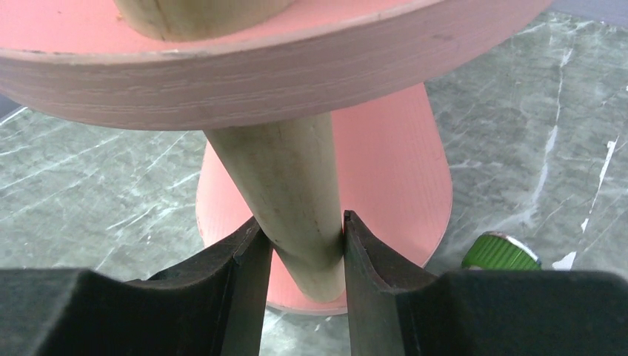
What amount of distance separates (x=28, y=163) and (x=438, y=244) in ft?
1.217

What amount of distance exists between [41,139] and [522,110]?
461 millimetres

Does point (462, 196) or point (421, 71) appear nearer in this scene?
point (421, 71)

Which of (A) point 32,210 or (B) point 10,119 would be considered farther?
(B) point 10,119

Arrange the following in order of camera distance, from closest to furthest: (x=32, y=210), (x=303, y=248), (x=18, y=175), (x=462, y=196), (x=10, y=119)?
(x=303, y=248) → (x=462, y=196) → (x=32, y=210) → (x=18, y=175) → (x=10, y=119)

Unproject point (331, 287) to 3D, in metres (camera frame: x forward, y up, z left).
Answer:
(0.162, -0.056, -0.006)

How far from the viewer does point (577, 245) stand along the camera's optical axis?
21.3 centimetres

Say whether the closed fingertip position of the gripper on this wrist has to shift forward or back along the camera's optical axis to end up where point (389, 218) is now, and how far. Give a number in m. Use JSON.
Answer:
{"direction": "forward", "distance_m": 0.055}

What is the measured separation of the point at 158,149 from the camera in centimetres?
29.7

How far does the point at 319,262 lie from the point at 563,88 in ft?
0.966

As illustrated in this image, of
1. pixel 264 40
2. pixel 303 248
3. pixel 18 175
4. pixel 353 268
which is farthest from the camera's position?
pixel 18 175

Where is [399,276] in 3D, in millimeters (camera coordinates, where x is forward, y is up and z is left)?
(75, -23, -19)

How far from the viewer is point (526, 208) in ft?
0.755

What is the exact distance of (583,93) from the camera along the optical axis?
0.284 m

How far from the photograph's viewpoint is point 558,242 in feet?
0.706

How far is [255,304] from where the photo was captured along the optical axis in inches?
4.03

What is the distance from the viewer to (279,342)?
0.199 m

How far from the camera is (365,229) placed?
116 millimetres

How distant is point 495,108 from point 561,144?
0.059m

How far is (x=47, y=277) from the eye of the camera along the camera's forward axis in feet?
0.109

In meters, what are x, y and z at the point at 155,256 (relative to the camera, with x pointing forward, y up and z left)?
(0.238, -0.060, 0.123)

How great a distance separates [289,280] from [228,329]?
0.117 metres

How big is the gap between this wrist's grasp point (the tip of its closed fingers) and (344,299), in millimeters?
62

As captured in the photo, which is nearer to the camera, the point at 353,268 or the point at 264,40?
the point at 264,40

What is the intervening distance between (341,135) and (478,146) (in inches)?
4.56

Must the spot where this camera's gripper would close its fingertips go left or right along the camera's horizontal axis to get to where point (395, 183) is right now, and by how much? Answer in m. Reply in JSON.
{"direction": "right", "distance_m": 0.057}

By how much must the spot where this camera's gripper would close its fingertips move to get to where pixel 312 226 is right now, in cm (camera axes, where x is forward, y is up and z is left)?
(-4.1, 0.2, -0.3)
